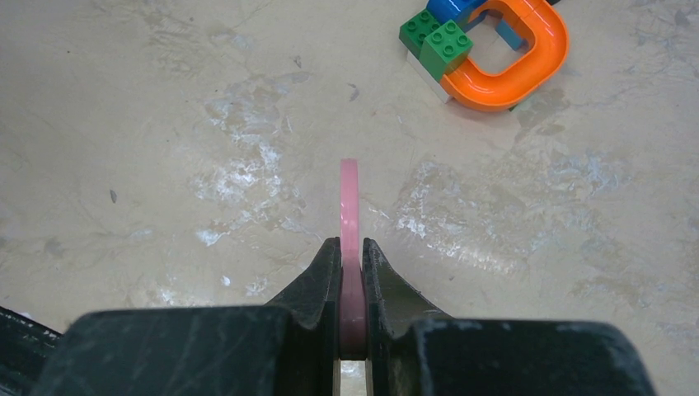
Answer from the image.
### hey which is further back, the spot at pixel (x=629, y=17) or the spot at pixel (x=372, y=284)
spot at pixel (x=629, y=17)

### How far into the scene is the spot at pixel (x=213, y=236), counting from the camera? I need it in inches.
14.0

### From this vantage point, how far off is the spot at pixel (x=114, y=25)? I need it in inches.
15.6

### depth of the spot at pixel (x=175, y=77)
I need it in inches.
15.1

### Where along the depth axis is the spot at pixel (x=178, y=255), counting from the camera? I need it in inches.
14.0

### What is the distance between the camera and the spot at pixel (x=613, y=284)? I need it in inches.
13.3

